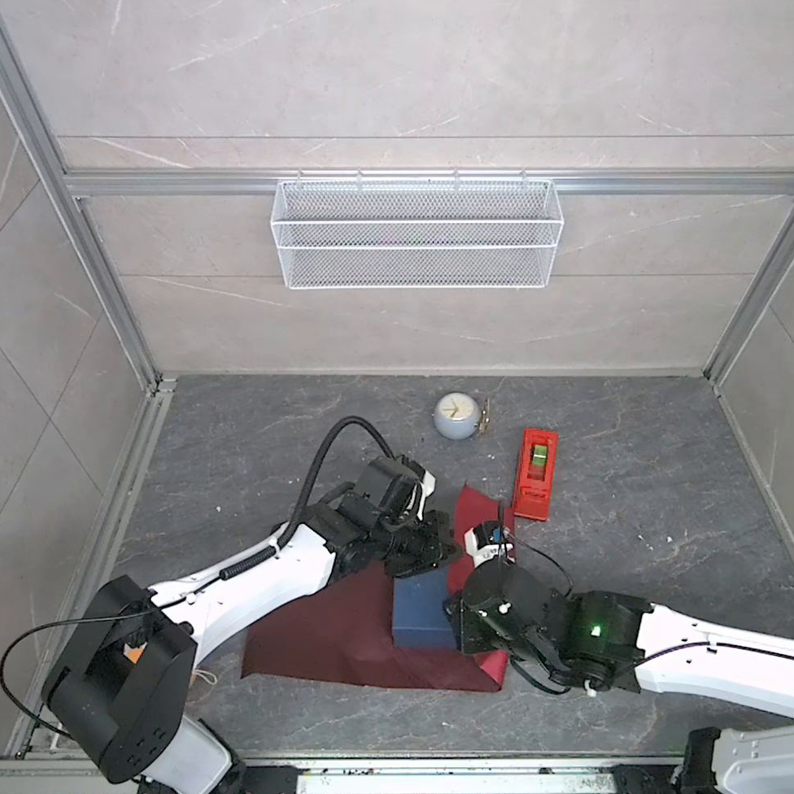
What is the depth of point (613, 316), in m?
1.156
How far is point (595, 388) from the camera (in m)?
1.211
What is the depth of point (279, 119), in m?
0.870
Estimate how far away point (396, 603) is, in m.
0.843
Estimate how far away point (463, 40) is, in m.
0.787
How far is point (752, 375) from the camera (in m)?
1.177
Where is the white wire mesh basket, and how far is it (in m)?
(317, 243), 0.952 m
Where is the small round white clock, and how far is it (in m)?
(454, 417), 1.110 m
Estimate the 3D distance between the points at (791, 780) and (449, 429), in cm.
70.6
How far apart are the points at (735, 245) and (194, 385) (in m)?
1.054
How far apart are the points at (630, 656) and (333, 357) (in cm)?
87.9
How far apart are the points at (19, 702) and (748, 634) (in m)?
0.583
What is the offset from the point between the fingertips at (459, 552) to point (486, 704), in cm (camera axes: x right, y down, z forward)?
3.7, 20.9, -0.6
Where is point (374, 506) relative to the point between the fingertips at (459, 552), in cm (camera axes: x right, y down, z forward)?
-11.0, -8.8, -17.0
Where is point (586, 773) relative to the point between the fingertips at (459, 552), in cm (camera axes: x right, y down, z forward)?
16.2, 27.8, -5.3
